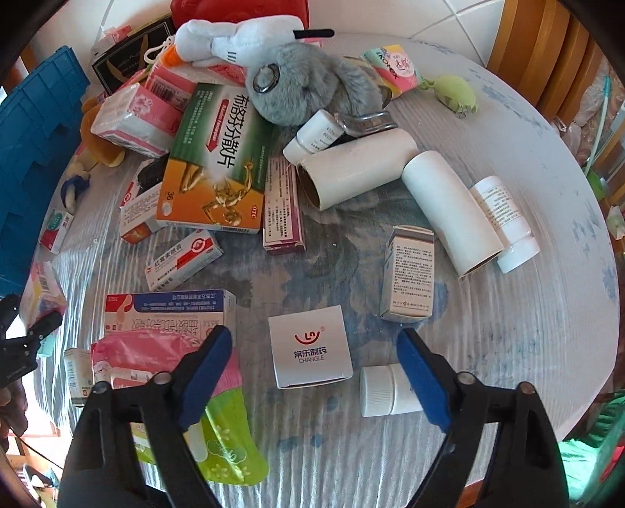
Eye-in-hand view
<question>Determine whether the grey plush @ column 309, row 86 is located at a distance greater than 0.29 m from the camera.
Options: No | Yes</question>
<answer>No</answer>
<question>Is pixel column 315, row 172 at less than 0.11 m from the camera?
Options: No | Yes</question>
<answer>No</answer>
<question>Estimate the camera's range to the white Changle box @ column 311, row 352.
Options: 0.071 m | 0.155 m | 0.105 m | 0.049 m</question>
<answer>0.105 m</answer>
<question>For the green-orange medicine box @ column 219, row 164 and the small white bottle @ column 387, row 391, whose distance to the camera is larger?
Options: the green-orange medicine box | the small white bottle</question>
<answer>the green-orange medicine box</answer>
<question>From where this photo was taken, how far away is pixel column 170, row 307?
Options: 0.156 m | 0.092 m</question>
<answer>0.156 m</answer>
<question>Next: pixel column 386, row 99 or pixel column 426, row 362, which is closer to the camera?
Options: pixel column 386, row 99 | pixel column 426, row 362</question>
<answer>pixel column 426, row 362</answer>
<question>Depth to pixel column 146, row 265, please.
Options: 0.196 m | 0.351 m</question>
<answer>0.196 m</answer>
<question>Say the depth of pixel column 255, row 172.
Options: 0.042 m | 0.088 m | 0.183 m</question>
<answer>0.183 m</answer>
